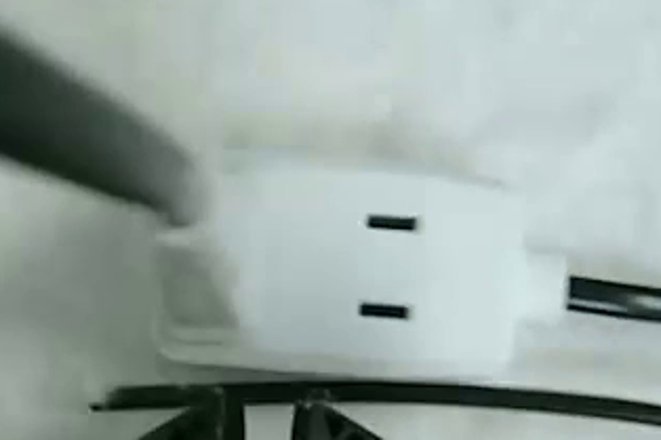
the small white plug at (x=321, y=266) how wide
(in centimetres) approx. 3.3cm
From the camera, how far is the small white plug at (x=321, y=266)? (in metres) approx. 0.153m
